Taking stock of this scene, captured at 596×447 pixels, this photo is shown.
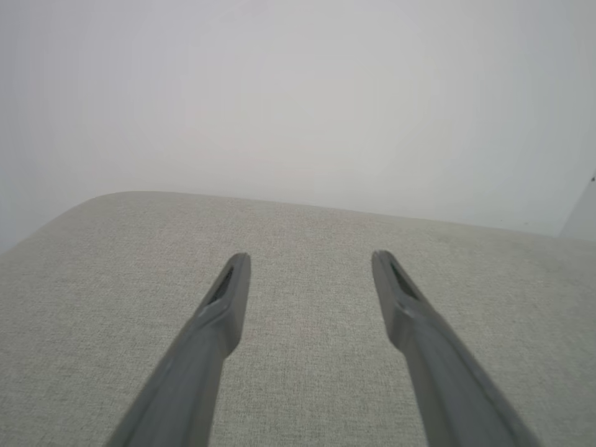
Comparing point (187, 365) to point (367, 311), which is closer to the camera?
point (187, 365)

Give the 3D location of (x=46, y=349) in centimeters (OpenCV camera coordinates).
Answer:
(-19.9, 10.0, 24.8)

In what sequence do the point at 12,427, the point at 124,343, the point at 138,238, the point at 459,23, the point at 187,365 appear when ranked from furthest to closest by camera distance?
the point at 459,23 → the point at 138,238 → the point at 124,343 → the point at 12,427 → the point at 187,365

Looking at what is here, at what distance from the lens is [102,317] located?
277mm

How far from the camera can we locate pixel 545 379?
0.817ft

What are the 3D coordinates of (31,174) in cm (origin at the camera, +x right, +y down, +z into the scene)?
(-57.5, -10.5, 66.9)

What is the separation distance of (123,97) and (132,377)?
553mm

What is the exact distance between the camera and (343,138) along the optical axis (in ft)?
2.081

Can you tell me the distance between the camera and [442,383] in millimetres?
62

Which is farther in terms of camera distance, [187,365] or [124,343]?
[124,343]

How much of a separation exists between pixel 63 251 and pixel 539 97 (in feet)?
2.817

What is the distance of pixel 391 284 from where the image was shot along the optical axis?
0.087m

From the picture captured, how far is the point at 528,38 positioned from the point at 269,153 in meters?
0.549

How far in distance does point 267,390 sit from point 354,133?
0.526 metres

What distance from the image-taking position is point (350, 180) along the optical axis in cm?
68.0

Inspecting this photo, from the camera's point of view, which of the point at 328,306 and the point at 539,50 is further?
the point at 539,50

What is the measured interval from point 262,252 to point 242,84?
0.371m

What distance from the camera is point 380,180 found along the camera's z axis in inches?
26.79

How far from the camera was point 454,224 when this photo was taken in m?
0.511

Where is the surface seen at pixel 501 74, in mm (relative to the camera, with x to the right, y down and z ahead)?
(402, -296, 570)

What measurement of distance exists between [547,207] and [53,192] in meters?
1.161

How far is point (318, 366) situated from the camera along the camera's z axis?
9.73 inches

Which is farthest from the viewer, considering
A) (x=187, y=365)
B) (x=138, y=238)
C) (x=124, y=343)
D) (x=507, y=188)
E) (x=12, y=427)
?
(x=507, y=188)
